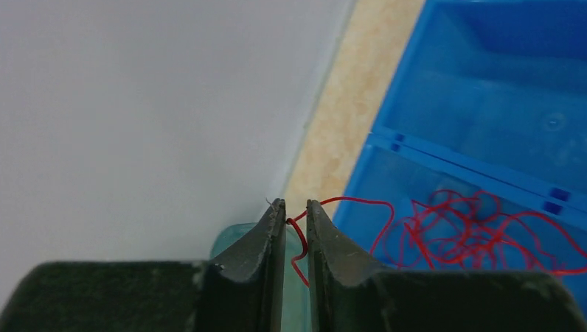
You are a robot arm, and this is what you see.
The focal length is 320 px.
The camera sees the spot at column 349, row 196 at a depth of 345 mm.
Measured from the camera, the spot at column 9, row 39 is 330 mm away.
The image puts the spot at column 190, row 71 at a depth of 449 mm.
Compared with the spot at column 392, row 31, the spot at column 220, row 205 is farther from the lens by 82 mm.
